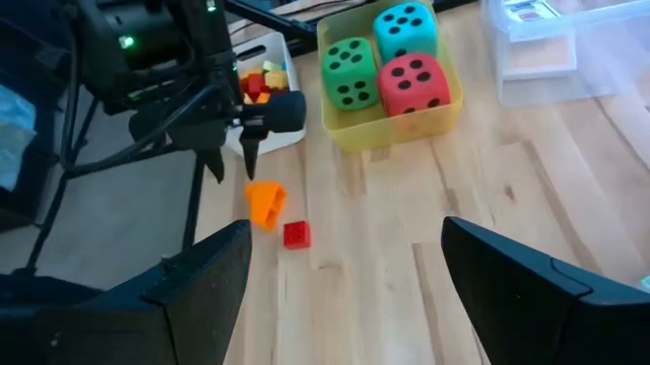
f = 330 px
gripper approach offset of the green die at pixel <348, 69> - 40.3 cm
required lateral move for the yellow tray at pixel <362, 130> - right
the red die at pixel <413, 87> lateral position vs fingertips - 10.3 cm right
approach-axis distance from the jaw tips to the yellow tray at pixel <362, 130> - 35.7 cm
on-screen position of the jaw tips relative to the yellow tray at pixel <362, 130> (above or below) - below
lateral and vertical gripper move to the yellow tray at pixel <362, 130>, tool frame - 4.2 cm right; 3.9 cm down
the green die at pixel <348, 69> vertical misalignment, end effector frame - 3.9 cm up
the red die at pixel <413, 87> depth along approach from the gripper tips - 33.7 cm
